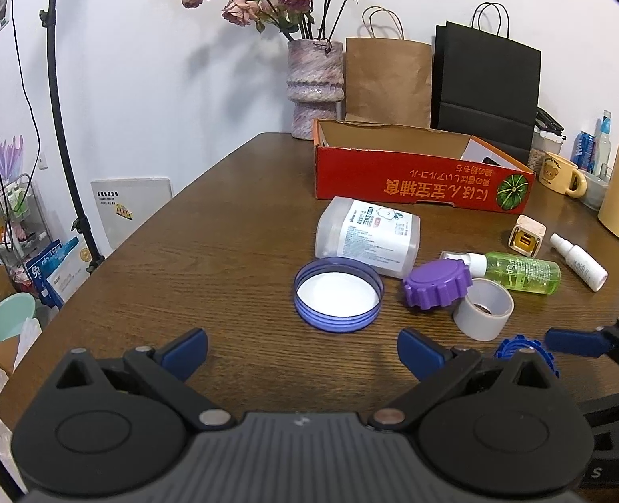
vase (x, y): column 316, row 88
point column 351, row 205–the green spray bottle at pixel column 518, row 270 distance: 165 mm.
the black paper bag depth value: 504 mm.
